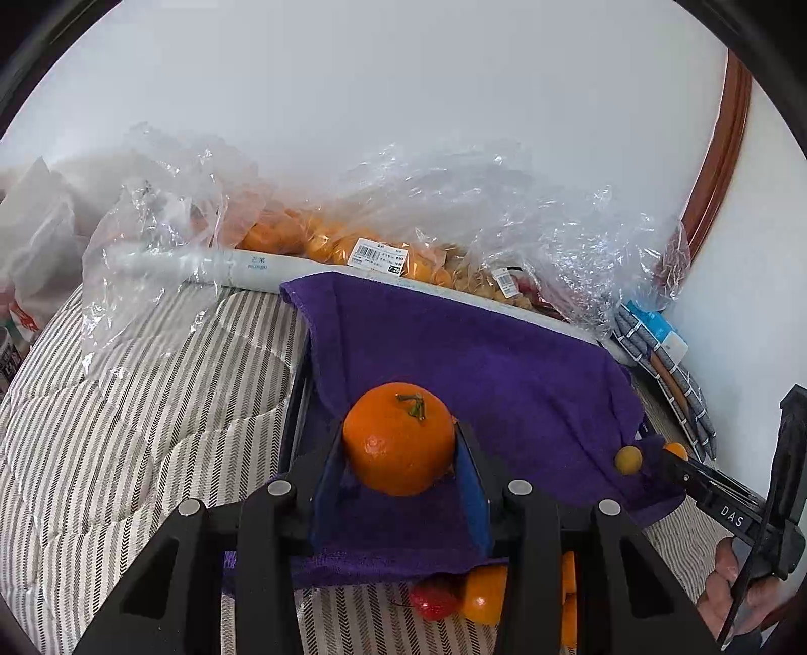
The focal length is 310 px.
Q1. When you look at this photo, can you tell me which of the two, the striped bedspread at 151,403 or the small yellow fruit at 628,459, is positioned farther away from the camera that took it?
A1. The small yellow fruit.

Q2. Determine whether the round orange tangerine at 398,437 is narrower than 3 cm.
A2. No.

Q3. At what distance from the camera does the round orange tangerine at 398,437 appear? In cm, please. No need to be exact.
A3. Roughly 10 cm.

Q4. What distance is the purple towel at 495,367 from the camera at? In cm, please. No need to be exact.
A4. Roughly 27 cm.

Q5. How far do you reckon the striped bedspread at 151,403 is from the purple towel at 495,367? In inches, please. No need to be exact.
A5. Roughly 11 in.

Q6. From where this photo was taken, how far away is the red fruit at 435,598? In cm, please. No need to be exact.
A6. Roughly 10 cm.

